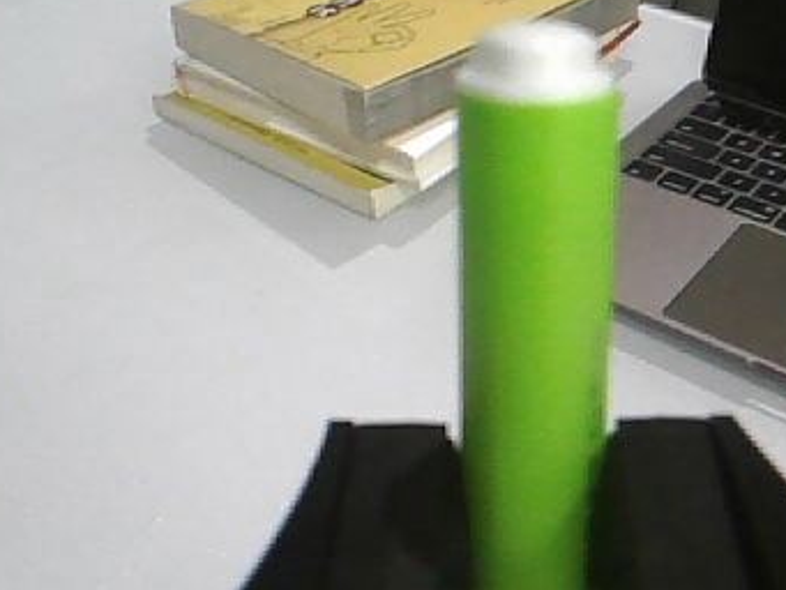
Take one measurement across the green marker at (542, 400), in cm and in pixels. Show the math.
Physical size ≈ 1.3 cm
Endpoints: (464, 402), (604, 400)
Apparent size = sqrt((604 - 464)^2 + (402 - 400)^2) = 140 px
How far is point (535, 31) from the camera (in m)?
0.095
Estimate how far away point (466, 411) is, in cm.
10.5
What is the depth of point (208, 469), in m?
0.400
